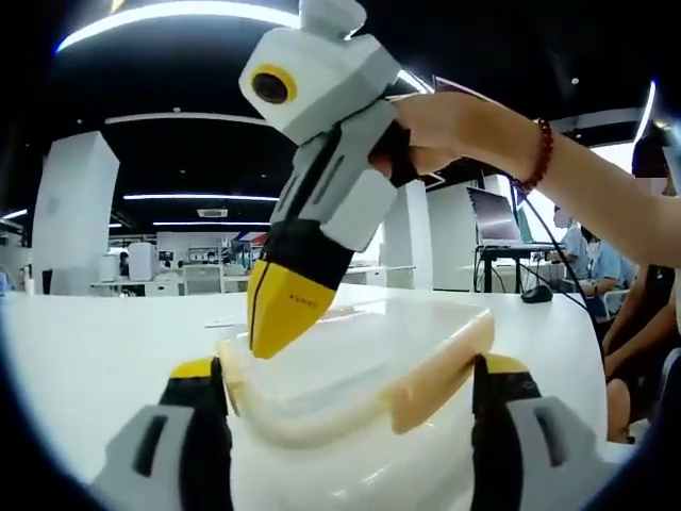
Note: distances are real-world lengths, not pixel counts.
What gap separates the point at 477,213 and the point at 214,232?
5.768 meters

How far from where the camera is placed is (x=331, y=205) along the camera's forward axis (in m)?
0.085

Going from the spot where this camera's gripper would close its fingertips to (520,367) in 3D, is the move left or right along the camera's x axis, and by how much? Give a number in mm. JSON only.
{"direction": "right", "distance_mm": 84}

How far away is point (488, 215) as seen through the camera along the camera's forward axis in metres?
0.719

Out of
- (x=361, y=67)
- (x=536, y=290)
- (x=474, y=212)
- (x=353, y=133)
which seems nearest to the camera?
(x=361, y=67)

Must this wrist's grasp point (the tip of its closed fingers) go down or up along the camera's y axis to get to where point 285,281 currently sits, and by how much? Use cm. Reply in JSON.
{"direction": "up", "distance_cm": 4.0}

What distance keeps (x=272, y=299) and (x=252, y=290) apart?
0.071ft

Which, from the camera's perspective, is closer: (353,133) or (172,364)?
(353,133)

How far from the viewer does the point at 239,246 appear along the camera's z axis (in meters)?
4.997

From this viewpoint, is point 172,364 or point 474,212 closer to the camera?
point 172,364

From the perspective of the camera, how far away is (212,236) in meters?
4.963

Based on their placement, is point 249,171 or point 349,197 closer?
point 349,197

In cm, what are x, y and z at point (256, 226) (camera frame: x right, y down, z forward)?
(-217.9, -69.4, 519.8)

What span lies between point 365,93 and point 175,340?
411mm

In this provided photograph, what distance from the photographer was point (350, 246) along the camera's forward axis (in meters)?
0.087

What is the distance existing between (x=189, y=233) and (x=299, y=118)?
19.946 feet

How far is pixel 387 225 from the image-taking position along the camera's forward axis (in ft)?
14.551

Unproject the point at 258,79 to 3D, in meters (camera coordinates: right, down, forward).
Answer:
(-0.045, -0.090, 0.082)

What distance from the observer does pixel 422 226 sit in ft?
13.614

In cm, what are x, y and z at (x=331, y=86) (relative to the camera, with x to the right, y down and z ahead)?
(-0.6, -7.4, 7.9)

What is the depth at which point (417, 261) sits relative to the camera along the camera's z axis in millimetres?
3961

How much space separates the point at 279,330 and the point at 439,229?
4.902 metres

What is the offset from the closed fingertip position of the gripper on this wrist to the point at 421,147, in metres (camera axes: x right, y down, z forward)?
(0.054, -0.122, 0.009)

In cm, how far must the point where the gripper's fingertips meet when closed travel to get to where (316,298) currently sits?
4.8

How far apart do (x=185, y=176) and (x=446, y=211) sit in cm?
525.8

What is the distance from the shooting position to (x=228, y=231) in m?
5.153

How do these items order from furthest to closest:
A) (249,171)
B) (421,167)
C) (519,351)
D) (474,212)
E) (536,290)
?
(249,171) → (474,212) → (536,290) → (519,351) → (421,167)
